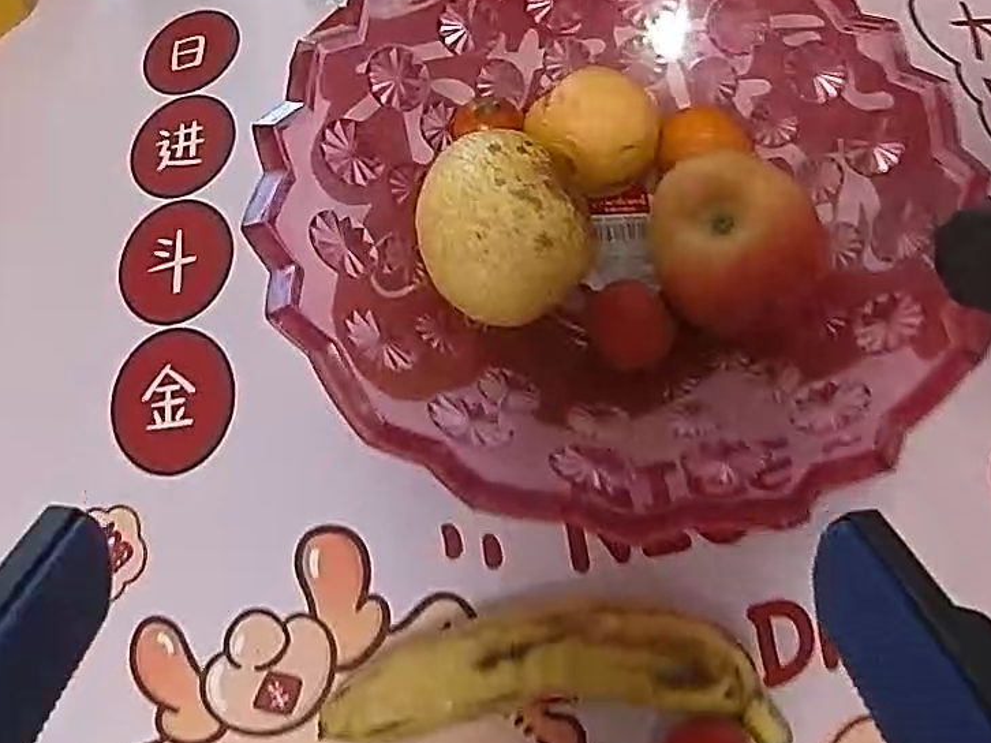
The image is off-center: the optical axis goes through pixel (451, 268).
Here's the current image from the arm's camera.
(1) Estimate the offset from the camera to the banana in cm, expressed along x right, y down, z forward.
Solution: (3.5, 11.6, 23.2)
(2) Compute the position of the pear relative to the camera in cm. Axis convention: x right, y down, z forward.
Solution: (1.7, -1.6, 27.4)
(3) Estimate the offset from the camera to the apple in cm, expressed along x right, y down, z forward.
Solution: (9.6, -1.2, 27.3)
